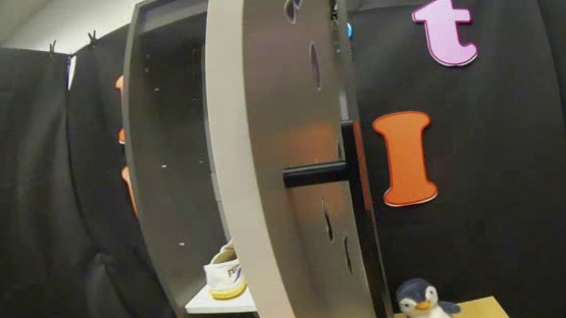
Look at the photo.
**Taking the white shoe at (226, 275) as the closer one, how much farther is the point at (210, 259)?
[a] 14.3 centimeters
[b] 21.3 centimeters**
a

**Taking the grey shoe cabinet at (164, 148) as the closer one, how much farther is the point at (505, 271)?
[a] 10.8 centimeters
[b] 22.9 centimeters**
b

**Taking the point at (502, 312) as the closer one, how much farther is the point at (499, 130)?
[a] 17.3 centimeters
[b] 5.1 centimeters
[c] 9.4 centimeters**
a

